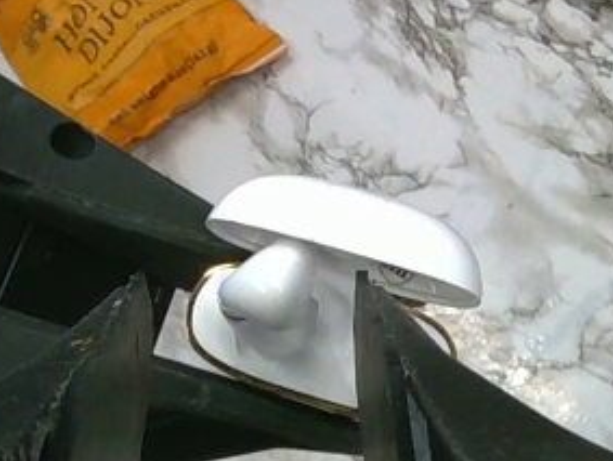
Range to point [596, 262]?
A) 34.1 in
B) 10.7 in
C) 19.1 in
C
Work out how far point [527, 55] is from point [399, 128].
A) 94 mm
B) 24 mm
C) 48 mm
A
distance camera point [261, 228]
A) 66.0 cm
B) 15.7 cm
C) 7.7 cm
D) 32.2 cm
B
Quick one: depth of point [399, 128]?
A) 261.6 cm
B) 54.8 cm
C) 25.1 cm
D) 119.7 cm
B
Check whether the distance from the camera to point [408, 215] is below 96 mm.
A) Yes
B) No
B
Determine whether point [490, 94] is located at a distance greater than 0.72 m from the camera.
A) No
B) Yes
A
